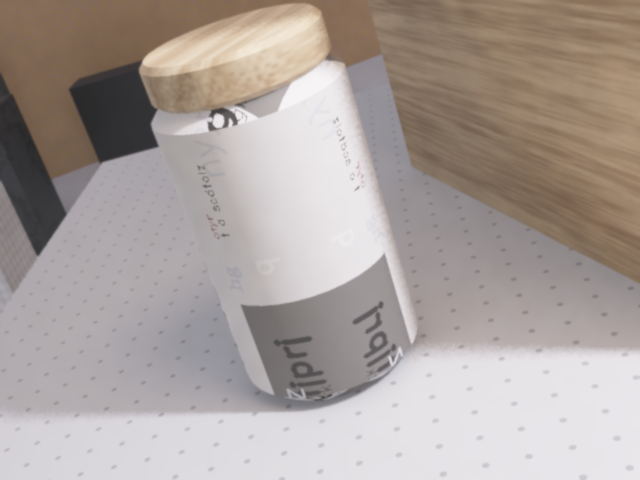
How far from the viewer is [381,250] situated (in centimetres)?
30.1

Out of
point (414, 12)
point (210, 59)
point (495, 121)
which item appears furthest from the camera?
point (414, 12)

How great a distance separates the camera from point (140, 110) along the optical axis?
3451mm

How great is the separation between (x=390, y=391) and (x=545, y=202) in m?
0.11

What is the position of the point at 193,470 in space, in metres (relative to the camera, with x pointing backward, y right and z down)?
(-0.300, -0.042, 0.077)

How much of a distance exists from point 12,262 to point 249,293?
1510 millimetres

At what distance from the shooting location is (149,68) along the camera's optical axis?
275 mm

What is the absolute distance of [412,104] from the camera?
1.464 feet

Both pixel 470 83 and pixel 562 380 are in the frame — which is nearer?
pixel 562 380

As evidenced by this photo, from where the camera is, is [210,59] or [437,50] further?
[437,50]

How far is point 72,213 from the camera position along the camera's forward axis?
57.6 centimetres

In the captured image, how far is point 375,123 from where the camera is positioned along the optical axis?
0.56 meters

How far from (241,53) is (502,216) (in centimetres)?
18.0

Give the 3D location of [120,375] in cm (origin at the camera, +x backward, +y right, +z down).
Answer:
(-37.1, -8.3, 5.6)

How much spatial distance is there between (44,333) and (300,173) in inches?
8.25

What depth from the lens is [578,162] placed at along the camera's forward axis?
12.87 inches

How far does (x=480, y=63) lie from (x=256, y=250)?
0.14 metres

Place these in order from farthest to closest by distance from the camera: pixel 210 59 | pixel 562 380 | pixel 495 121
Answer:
pixel 495 121 → pixel 562 380 → pixel 210 59

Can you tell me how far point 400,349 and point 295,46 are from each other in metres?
0.11

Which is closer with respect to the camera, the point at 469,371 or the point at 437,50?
the point at 469,371

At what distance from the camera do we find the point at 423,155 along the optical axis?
1.510ft

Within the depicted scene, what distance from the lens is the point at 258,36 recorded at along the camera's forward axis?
0.27 metres

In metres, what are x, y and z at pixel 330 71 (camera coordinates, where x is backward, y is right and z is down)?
(-0.280, 0.003, -0.053)
